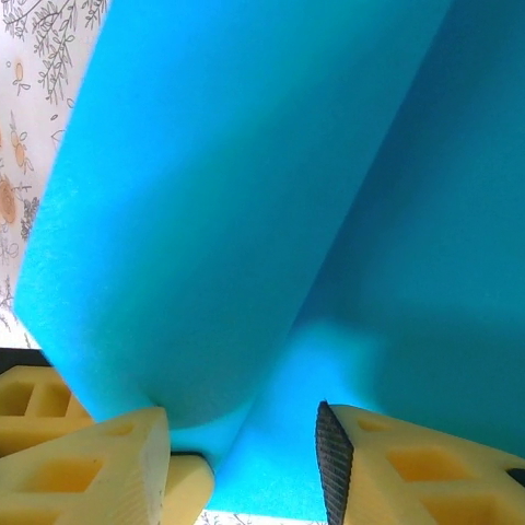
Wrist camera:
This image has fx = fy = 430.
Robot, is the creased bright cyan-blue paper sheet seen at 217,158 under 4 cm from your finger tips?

no

